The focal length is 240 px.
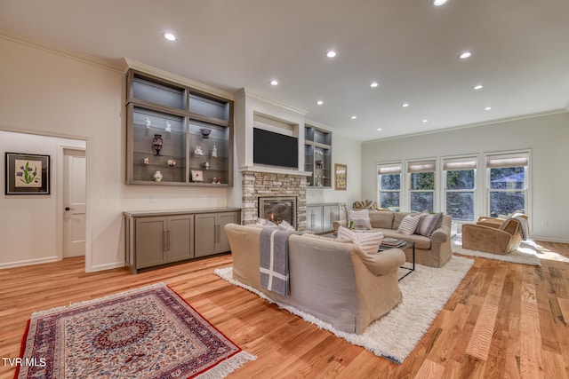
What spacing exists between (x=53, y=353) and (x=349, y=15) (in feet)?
12.7

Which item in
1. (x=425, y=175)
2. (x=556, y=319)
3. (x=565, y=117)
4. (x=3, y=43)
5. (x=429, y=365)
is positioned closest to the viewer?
(x=429, y=365)

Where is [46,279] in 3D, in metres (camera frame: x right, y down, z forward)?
(-3.13, 1.18, 3.21)

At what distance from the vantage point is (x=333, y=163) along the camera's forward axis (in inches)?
288

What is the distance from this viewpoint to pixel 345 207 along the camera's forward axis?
7051 millimetres

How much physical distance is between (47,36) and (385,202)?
841 cm

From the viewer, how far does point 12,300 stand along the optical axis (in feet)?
8.48

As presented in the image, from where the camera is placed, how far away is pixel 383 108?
532cm

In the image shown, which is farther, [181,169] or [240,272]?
[181,169]

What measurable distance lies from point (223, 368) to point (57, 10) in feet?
12.1

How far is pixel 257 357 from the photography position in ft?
5.75

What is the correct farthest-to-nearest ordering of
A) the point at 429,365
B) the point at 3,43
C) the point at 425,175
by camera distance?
the point at 425,175
the point at 3,43
the point at 429,365

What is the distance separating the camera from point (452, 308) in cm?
246

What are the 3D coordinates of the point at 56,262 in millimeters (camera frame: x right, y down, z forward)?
(-3679, 1176, 3939)

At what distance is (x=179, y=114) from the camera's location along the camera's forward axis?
13.4 ft

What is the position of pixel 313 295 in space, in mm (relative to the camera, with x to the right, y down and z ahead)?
(263, 965, 2227)

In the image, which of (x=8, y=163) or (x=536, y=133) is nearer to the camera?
(x=8, y=163)

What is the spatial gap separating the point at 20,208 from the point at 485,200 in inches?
376

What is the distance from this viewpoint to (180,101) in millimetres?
4270

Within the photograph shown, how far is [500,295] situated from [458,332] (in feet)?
4.05

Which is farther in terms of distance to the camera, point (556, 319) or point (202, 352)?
point (556, 319)

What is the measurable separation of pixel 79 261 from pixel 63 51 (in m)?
3.13

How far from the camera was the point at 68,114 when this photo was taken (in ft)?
10.9
